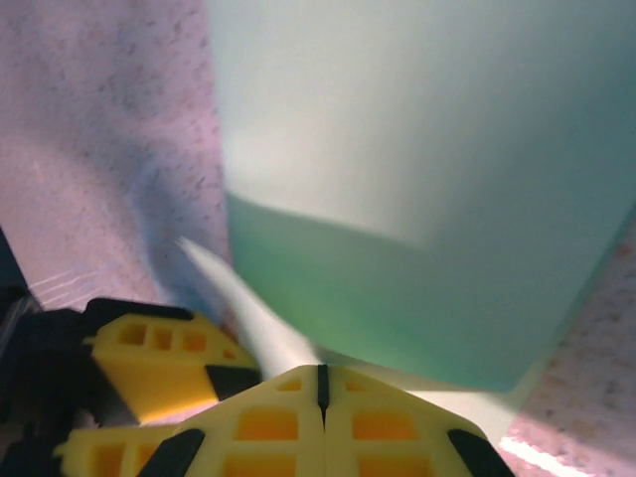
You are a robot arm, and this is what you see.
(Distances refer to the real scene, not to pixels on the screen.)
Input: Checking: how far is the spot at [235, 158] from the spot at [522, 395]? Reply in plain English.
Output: About 9.7 centimetres apart.
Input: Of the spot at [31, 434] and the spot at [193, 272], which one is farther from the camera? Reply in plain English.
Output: My answer is the spot at [193, 272].
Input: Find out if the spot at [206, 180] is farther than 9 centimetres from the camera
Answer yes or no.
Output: yes
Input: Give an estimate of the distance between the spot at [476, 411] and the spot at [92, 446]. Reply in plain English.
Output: That's roughly 10.8 centimetres.
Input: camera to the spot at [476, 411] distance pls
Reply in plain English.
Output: It's 9.1 centimetres away.
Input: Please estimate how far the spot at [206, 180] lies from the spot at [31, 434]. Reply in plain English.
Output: It comes to 10.5 centimetres.
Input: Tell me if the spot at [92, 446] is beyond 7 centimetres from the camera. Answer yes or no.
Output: yes
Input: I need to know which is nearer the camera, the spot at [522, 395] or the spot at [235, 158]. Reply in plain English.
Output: That would be the spot at [522, 395].
